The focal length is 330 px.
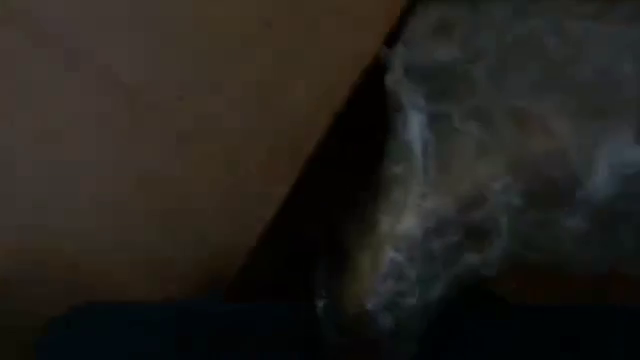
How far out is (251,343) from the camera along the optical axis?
3.4cm

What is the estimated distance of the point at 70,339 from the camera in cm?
3.4
